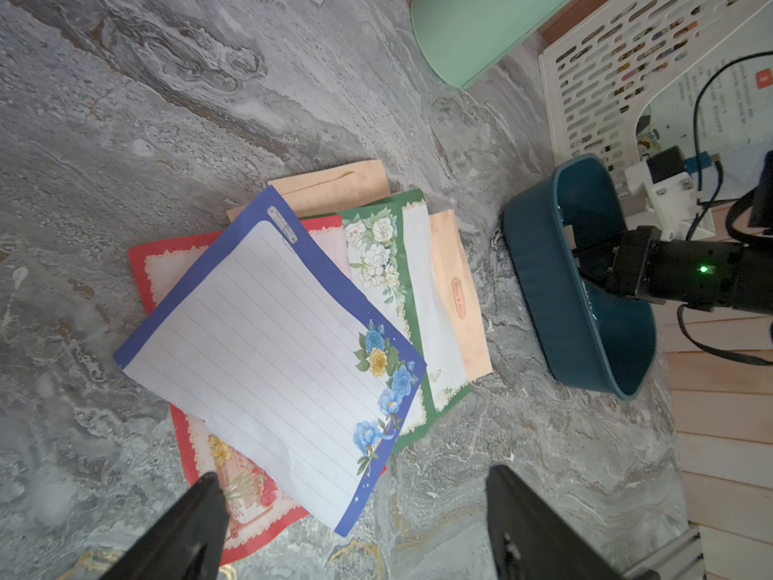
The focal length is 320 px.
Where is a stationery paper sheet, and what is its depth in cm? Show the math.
Pixel: (253, 347)
Opposite edges: (188, 270), (391, 448)
Size in pixels = sqrt((391 - 188)**2 + (448 - 270)**2) = 270 px
Physical size ~ 17.0 cm
Depth = focal length * physical size / size in pixels = 320 * 17.0 / 270 = 20.1 cm
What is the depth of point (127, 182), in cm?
18.3
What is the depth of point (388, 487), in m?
0.244
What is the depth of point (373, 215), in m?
0.231
